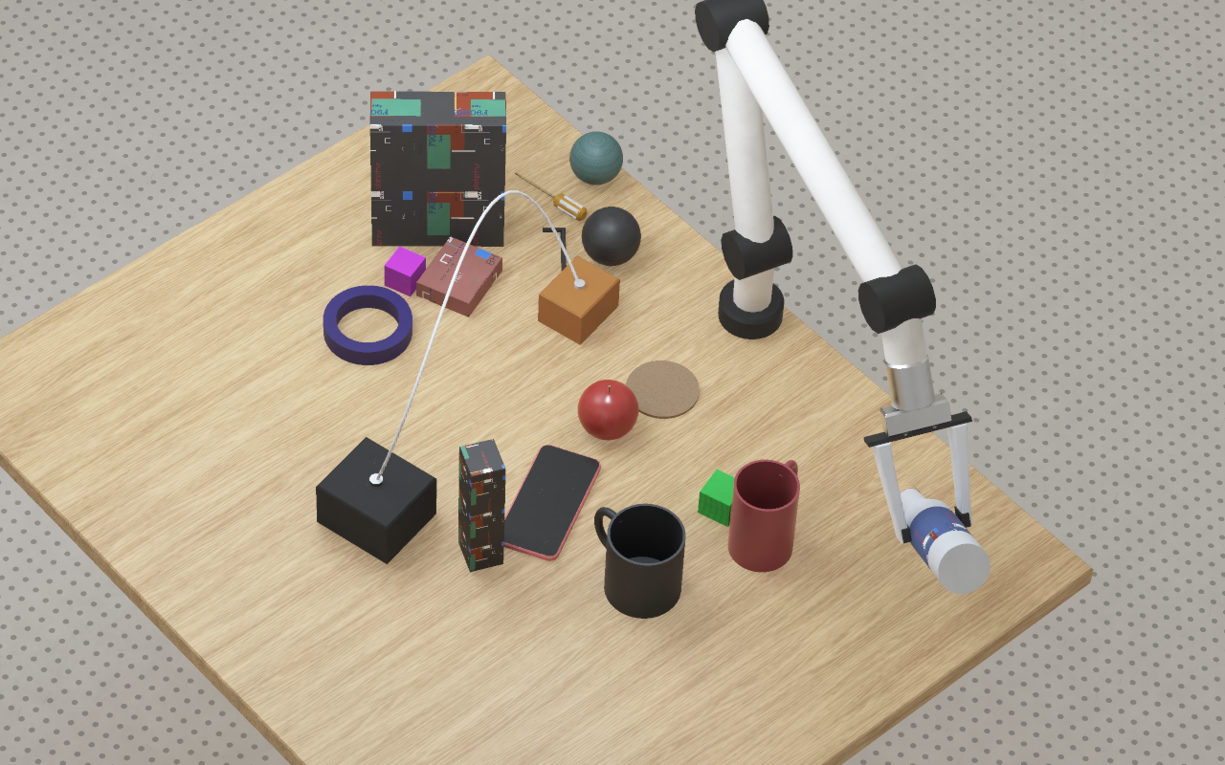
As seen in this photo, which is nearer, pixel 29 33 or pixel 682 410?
pixel 682 410

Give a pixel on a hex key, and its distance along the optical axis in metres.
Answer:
(563, 241), 4.647 metres

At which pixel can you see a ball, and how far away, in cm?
(611, 236), 457.7 cm

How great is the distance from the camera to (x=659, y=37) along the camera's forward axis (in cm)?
595.9

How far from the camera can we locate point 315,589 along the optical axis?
4.29m

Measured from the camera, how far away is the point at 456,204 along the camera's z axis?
4584 mm

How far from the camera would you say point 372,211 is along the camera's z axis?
4.59 m

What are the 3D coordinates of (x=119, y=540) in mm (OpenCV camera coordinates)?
(-564, 181, 4329)

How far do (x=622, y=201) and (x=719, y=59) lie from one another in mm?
402

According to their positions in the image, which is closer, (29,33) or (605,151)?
(605,151)

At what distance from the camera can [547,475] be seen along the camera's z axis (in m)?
4.40

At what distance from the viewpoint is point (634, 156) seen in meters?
5.79

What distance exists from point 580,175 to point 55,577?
3.442ft

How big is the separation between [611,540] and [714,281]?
479 mm

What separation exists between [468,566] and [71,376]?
21.63 inches

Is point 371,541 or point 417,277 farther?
point 417,277

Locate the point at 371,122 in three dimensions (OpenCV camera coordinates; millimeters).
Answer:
(-284, -307, 4477)

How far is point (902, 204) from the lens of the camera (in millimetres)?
5746

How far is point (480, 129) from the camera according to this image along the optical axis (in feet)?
14.72
